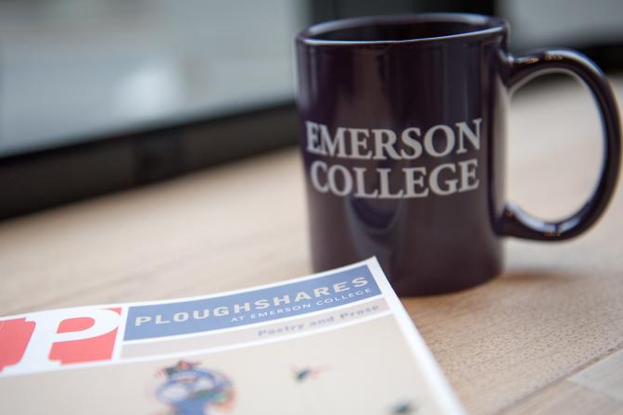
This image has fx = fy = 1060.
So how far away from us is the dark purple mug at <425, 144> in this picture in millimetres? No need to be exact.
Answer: 387 mm.
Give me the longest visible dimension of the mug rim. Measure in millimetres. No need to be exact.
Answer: 83 mm.
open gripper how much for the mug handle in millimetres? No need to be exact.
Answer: 47 mm.
